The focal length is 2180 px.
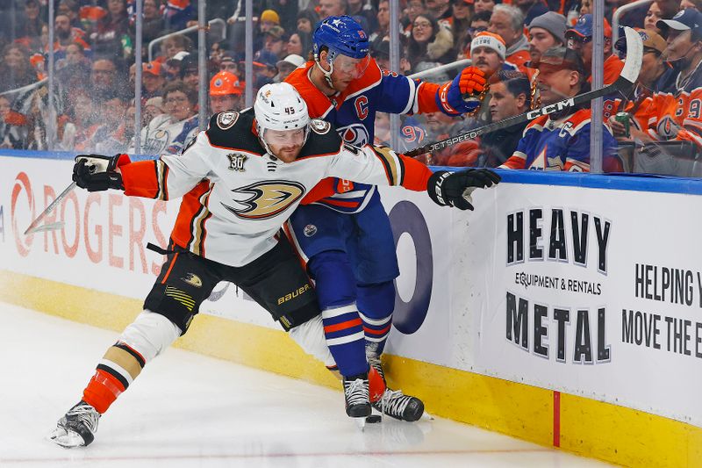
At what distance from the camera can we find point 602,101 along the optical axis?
7.36 m

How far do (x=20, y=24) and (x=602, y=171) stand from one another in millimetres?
7363

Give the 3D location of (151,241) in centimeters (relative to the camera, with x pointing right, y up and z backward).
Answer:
(-99, -4, -1080)

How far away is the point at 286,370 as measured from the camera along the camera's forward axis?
919cm

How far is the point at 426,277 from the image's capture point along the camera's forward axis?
7.98m

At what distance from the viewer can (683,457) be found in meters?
6.00

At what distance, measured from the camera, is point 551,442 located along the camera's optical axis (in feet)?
22.6

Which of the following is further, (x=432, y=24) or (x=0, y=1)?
(x=0, y=1)

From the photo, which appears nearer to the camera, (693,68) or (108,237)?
(693,68)

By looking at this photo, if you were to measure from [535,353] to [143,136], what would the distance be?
497 cm

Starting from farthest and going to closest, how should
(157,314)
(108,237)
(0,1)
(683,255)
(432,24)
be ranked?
(0,1)
(108,237)
(432,24)
(157,314)
(683,255)

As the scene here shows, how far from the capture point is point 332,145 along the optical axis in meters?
6.96

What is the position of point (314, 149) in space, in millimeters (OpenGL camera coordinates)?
(-116, 267, -6906)

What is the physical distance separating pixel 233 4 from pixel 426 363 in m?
3.19

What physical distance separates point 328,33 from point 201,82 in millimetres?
3769

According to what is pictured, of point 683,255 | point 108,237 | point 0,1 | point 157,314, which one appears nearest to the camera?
point 683,255

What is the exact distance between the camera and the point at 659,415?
614cm

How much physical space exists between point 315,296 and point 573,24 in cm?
141

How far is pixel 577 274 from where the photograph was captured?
6.69 m

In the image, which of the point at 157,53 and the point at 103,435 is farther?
the point at 157,53

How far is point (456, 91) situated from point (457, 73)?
130 centimetres

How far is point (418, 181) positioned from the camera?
721 centimetres

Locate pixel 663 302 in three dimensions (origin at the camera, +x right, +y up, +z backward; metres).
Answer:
(0.87, -0.19, -6.07)
